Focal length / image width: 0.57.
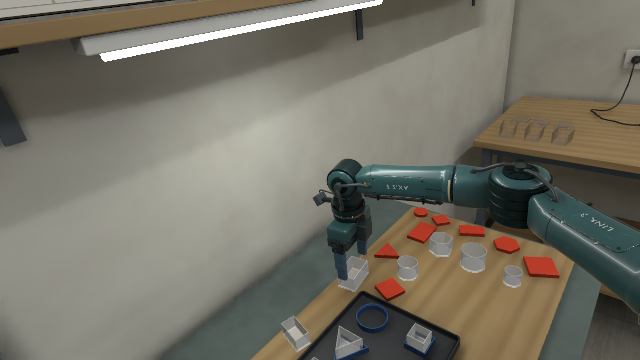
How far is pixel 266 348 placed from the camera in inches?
28.11

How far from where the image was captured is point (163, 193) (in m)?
0.674

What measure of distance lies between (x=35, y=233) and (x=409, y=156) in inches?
44.82

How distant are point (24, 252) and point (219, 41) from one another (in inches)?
18.04

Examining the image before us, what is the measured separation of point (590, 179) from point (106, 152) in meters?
2.282

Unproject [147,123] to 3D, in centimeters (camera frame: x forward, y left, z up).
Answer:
(62.4, 28.8, 9.4)

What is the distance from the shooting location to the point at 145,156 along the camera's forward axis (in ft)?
2.080

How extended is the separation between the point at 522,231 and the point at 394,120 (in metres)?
1.145

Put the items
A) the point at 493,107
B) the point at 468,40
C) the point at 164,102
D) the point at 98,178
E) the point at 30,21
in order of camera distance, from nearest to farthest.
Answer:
1. the point at 30,21
2. the point at 98,178
3. the point at 164,102
4. the point at 468,40
5. the point at 493,107

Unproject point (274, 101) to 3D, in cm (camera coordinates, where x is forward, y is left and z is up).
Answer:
(82.5, 10.1, 17.4)

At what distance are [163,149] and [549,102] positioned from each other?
192.4cm

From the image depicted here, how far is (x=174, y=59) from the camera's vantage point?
63.4cm

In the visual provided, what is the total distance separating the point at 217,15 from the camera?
17.85 inches

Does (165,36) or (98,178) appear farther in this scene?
(98,178)

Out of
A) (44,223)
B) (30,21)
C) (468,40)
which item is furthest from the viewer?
(468,40)

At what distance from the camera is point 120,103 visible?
1.920 feet

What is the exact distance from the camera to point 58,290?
0.578 m

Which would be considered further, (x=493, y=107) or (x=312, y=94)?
(x=493, y=107)

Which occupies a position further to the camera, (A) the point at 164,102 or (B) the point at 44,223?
(A) the point at 164,102

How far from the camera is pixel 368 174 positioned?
2.235 ft

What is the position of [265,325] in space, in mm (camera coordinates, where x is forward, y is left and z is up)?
(775, 113, -302)

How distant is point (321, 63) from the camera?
912 mm

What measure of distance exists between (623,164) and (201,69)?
1.391 metres
